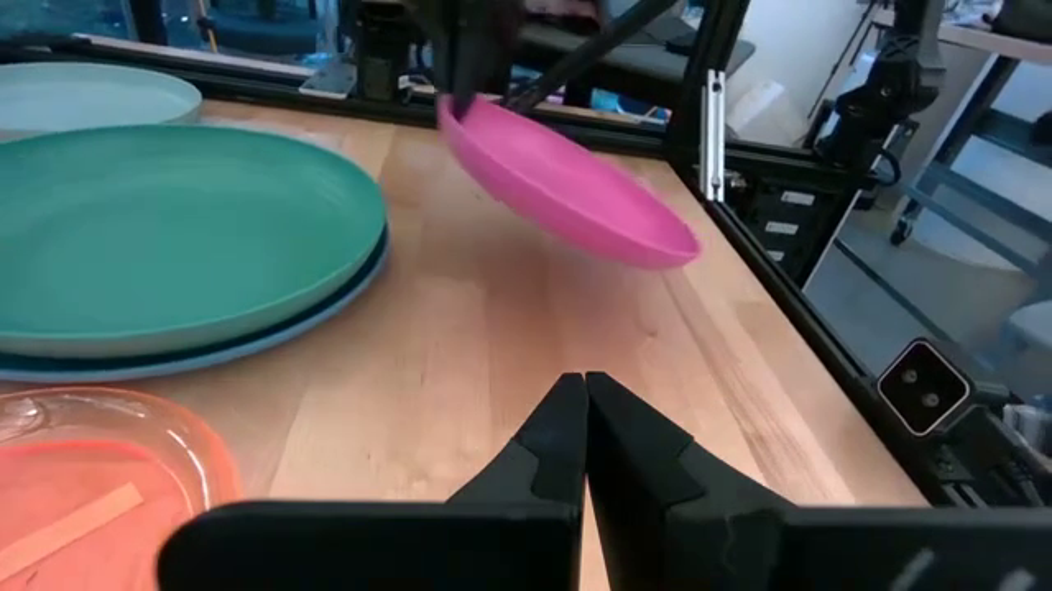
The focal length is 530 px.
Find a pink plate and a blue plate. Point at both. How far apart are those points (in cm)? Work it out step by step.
Pink plate: at (556, 164), depth ≈ 39.5 cm
Blue plate: at (38, 370), depth ≈ 22.6 cm
Gap in the image plane ≈ 26.4 cm
Depth gap = 39.5 − 22.6 = 16.9 cm
Total distance = √(gap in the image plane² + depth gap²) = √(26.4² + 16.9²) = 31.3 cm
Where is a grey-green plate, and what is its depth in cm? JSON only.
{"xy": [188, 230], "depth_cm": 34.7}
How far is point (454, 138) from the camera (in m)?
0.31
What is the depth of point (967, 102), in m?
2.40
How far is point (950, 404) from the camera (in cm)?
27.7
